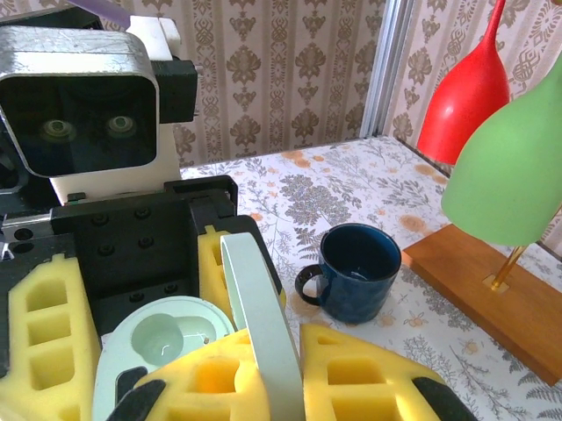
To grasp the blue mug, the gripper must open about 3in.
